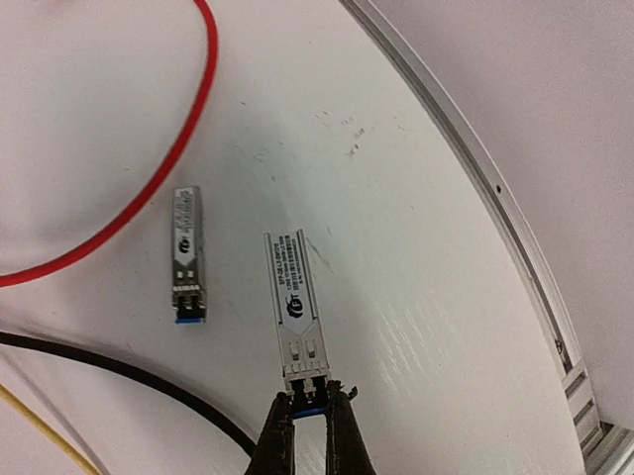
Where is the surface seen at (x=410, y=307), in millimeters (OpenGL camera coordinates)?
(48, -33, -156)

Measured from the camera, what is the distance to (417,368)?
152 millimetres

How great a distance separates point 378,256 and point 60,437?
0.20 metres

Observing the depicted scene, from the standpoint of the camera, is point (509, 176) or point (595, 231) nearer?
point (595, 231)

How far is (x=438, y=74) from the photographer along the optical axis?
0.625 feet

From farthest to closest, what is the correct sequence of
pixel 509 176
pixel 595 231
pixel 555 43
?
pixel 509 176 → pixel 595 231 → pixel 555 43

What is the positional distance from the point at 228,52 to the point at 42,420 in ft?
0.76

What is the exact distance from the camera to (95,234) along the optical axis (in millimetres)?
148

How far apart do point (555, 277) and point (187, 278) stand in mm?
214

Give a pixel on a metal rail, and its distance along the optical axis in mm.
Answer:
[495, 189], 185 mm

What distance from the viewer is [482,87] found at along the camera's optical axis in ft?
0.56

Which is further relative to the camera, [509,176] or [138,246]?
[509,176]

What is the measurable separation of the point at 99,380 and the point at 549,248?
264 mm

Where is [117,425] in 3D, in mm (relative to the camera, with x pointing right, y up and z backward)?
(-96, -94, -134)

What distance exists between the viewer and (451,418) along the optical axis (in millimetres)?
150

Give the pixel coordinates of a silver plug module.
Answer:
(298, 308)

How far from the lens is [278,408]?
3.26 inches

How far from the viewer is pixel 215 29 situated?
0.17m

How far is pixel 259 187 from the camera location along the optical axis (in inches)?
6.23
